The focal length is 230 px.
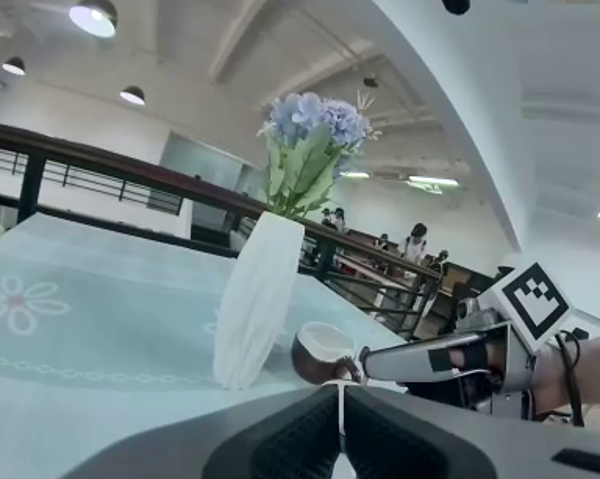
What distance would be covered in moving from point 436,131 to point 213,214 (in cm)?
547.2

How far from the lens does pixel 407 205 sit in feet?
17.586

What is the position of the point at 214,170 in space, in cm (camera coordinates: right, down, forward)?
(-220.5, -178.4, 607.3)

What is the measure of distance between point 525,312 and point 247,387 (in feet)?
1.067

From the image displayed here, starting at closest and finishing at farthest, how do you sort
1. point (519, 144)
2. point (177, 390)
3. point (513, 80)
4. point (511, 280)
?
point (511, 280)
point (177, 390)
point (513, 80)
point (519, 144)

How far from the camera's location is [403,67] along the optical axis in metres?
1.323

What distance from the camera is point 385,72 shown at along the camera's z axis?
118.11 inches

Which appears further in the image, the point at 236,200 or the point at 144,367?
the point at 236,200

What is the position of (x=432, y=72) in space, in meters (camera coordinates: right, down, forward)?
(0.797, -1.120, 1.244)

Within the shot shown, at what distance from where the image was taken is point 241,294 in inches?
9.45

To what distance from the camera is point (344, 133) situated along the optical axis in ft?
0.681

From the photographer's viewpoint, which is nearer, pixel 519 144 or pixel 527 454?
pixel 527 454

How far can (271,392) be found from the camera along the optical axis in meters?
0.277

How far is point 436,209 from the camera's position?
15.901 ft

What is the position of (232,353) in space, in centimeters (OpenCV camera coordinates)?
(-8.0, 12.6, 24.9)

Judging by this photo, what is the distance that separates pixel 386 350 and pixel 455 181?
530.0 cm

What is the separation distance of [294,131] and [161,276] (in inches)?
18.08

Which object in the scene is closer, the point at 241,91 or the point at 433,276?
the point at 433,276

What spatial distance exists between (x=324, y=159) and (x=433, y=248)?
5369 mm

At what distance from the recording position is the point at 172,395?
0.221 metres

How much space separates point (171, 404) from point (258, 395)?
10.7 centimetres

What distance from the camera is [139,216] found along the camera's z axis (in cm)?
481.7

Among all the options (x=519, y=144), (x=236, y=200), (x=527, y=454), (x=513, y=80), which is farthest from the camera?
(x=519, y=144)
